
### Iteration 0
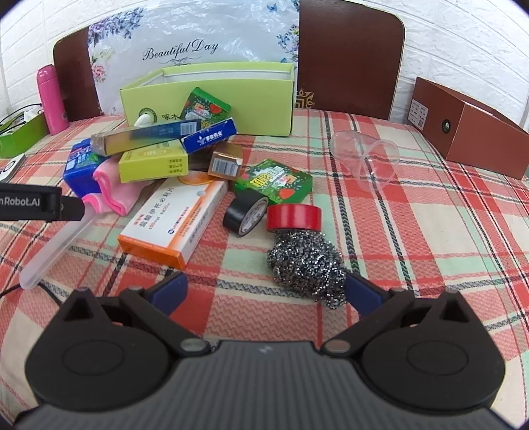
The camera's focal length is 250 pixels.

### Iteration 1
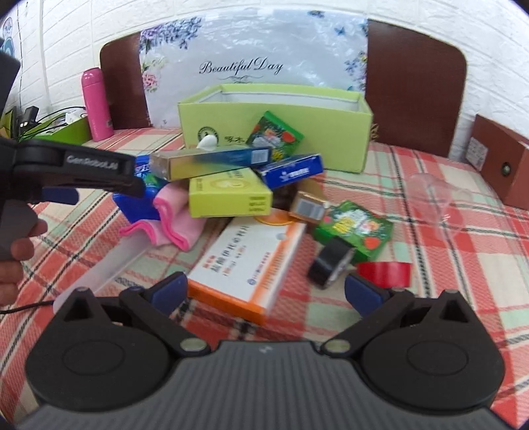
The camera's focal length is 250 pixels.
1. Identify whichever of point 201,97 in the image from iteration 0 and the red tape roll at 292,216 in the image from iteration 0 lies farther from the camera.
Point 201,97 in the image from iteration 0.
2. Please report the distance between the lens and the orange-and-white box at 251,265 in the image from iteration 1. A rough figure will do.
0.19 metres.
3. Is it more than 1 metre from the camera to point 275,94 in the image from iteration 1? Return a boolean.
False
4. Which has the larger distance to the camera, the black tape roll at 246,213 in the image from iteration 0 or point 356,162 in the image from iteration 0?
Point 356,162 in the image from iteration 0.
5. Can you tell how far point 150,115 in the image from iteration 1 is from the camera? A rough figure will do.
0.52 metres.
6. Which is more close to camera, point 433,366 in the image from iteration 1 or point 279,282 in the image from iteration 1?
Point 433,366 in the image from iteration 1.
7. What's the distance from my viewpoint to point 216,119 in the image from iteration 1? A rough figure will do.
0.33 metres.
